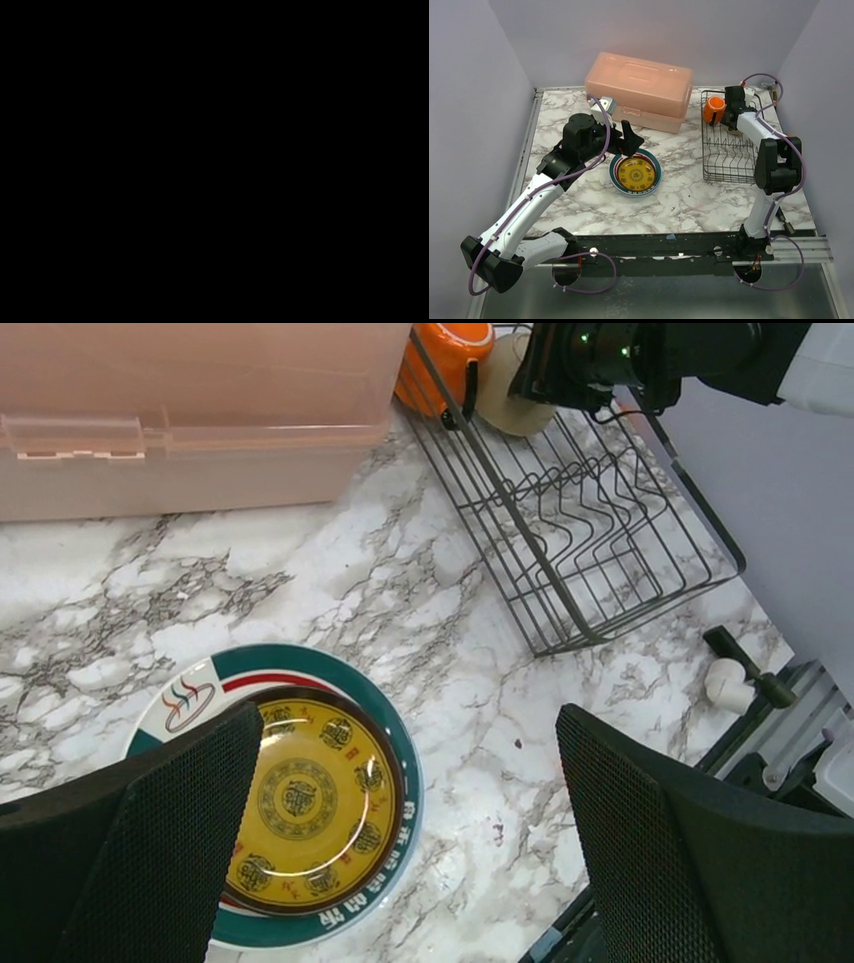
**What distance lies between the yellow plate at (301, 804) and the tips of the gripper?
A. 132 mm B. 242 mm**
B. 242 mm

